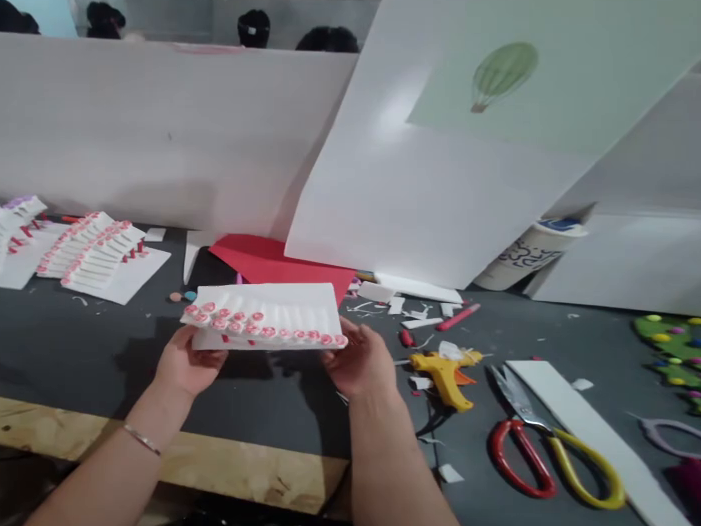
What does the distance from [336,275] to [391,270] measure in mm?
107

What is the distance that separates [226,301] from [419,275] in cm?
44.4

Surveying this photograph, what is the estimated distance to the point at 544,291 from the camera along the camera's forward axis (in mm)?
771

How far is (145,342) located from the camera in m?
0.393

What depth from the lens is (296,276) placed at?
24.11 inches

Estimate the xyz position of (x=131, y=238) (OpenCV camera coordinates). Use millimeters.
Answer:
(-389, -73, 504)

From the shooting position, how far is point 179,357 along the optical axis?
31.4 centimetres

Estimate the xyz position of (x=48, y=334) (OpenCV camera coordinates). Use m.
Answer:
(-0.445, 0.133, 0.346)

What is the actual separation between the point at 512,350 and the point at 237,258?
1.680 ft

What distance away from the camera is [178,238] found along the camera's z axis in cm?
64.9

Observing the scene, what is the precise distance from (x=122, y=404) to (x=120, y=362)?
0.250 ft

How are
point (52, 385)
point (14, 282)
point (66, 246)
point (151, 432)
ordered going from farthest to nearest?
point (66, 246) → point (14, 282) → point (52, 385) → point (151, 432)

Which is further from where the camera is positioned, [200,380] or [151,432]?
[200,380]

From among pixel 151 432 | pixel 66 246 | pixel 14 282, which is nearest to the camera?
pixel 151 432

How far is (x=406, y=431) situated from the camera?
344 mm

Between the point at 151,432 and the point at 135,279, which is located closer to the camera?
the point at 151,432

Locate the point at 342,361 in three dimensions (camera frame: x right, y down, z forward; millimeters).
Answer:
(-7, 172, 422)

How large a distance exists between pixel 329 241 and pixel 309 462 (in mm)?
466

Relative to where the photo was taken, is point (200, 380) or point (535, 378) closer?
point (200, 380)

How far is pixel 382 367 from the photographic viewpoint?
15.25 inches

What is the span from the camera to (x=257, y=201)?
65.6cm

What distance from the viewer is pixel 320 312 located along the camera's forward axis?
0.397m

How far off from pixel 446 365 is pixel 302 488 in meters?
0.294
